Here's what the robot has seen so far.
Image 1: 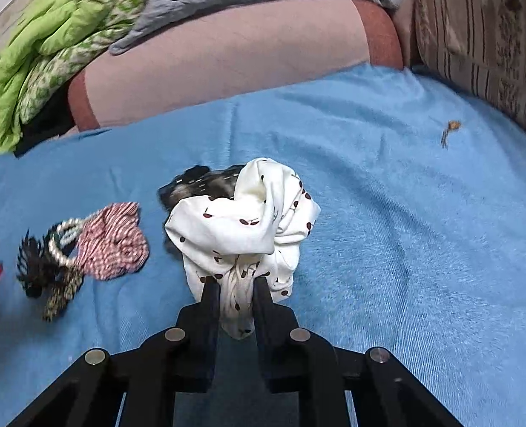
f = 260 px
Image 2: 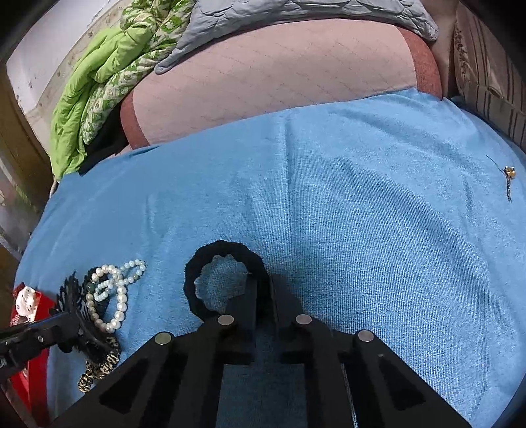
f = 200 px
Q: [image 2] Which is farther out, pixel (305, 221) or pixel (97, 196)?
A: pixel (97, 196)
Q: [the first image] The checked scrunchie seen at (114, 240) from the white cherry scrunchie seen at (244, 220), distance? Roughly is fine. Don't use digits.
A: fifteen centimetres
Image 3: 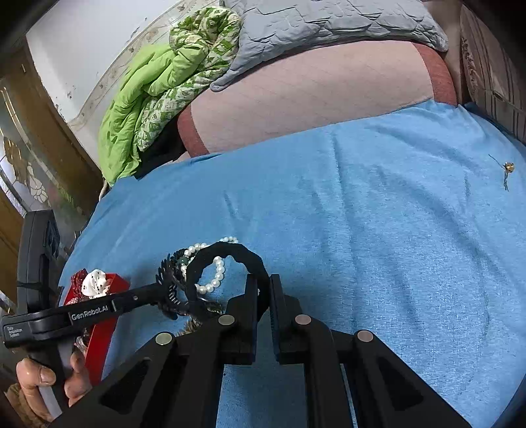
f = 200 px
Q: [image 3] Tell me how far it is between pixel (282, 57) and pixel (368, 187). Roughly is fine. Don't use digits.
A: thirty-eight centimetres
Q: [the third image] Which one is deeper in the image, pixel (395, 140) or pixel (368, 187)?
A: pixel (395, 140)
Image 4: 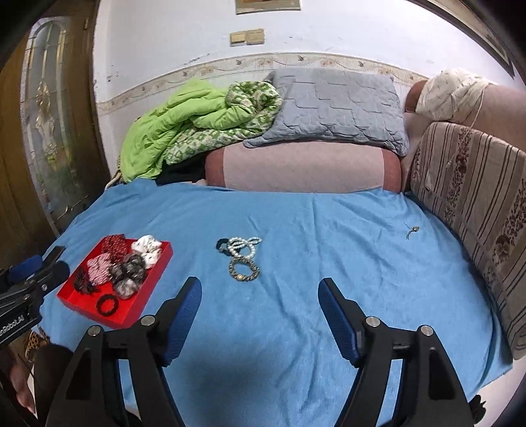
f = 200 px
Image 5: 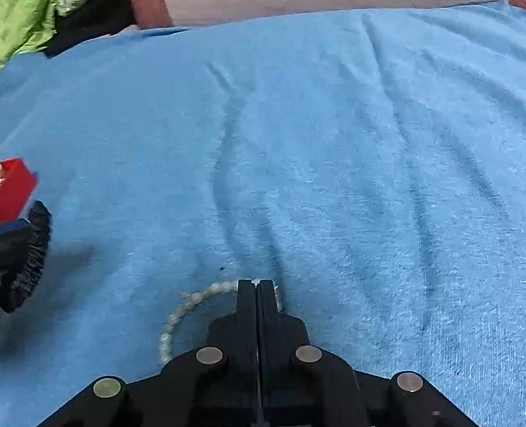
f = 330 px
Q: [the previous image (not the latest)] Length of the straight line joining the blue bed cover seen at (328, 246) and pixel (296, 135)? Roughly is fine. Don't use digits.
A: forty-four centimetres
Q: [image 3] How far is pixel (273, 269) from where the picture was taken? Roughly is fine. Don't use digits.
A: twenty-one centimetres
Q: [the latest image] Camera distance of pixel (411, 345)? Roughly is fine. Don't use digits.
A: thirteen centimetres
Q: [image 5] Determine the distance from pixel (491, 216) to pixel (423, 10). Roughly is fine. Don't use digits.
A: thirty-nine centimetres
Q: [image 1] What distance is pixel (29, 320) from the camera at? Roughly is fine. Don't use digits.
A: seventeen centimetres
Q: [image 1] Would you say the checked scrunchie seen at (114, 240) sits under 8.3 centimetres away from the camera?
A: nope
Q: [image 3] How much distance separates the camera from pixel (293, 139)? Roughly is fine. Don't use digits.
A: thirty-nine centimetres
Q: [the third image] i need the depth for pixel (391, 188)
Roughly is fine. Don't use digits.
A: twenty centimetres
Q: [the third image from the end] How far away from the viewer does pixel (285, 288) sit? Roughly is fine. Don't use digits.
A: nineteen centimetres
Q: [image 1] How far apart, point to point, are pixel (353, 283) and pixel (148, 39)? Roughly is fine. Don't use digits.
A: fifty-seven centimetres
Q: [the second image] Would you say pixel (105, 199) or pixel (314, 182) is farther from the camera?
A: pixel (105, 199)
